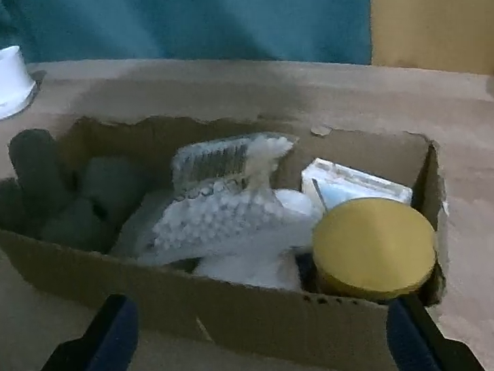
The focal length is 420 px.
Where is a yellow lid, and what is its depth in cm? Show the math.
Pixel: (371, 246)
Endpoints: (312, 249), (435, 249)
Size in the image = 435 - 312 = 123 px
Physical size ≈ 5.5 cm
Depth = focal length * physical size / size in the image = 420 * 5.5 / 123 = 18.8 cm
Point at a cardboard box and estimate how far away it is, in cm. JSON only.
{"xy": [310, 329], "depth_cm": 17.5}
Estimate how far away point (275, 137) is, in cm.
24.5
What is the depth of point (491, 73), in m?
0.45
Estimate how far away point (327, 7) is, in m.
0.46
